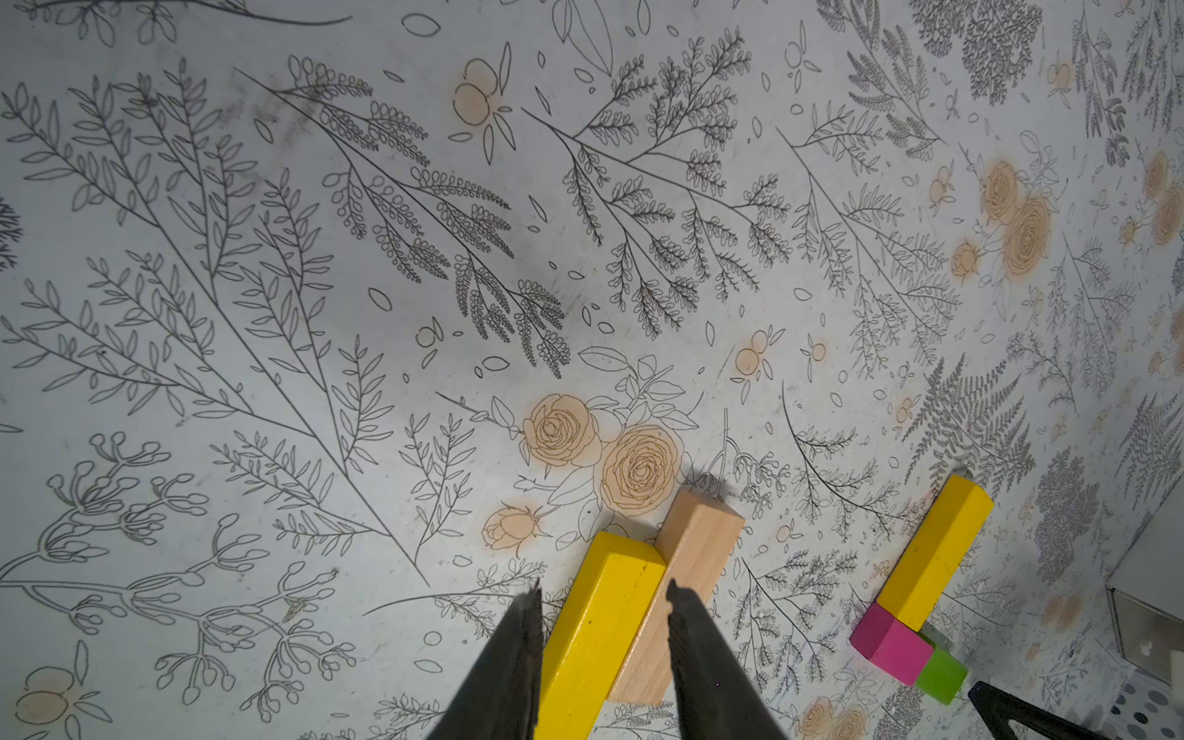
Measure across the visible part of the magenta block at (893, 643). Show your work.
Actual size ≈ 2.9 cm
Opposite edges: (877, 665), (906, 626)
Size in pixels = √((906 − 877)² + (665 − 626)²) = 49 px
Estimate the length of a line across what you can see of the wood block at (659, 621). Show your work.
Actual size ≈ 9.2 cm
Opposite edges: (623, 702), (714, 500)
Size in pixels = √((714 − 623)² + (702 − 500)²) = 222 px
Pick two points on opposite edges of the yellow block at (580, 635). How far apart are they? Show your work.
Actual size ≈ 3.2 cm
Opposite edges: (555, 624), (624, 656)
Size in pixels = √((624 − 555)² + (656 − 624)²) = 76 px
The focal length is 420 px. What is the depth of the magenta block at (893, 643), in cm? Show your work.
Depth = focal length × actual size ÷ size in pixels = 420 × 2.9 ÷ 49 = 24.9 cm
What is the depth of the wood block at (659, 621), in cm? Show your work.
Depth = focal length × actual size ÷ size in pixels = 420 × 9.2 ÷ 222 = 17.4 cm
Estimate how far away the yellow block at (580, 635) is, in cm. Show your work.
Depth = focal length × actual size ÷ size in pixels = 420 × 3.2 ÷ 76 = 17.7 cm
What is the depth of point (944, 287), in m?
0.224
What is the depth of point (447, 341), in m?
0.137
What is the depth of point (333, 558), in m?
0.138
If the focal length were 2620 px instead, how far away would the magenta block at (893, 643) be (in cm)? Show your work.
Depth = focal length × actual size ÷ size in pixels = 2620 × 2.9 ÷ 49 = 155.1 cm
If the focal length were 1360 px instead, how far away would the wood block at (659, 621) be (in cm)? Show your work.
Depth = focal length × actual size ÷ size in pixels = 1360 × 9.2 ÷ 222 = 56.4 cm
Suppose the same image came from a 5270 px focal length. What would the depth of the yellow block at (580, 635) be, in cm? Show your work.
Depth = focal length × actual size ÷ size in pixels = 5270 × 3.2 ÷ 76 = 221.9 cm
